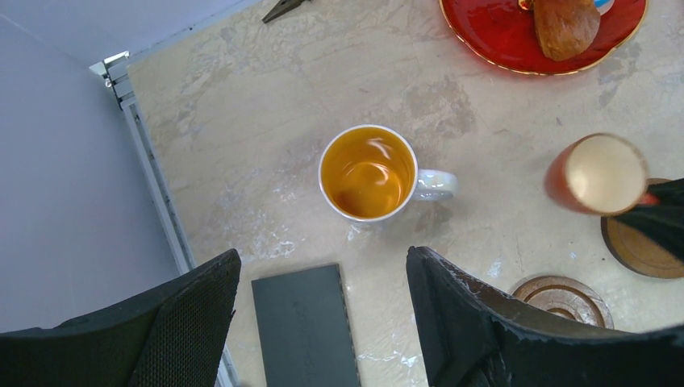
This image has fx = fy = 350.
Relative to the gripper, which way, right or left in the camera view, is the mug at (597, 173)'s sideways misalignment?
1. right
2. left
1. right
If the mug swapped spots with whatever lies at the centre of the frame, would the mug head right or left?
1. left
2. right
1. left
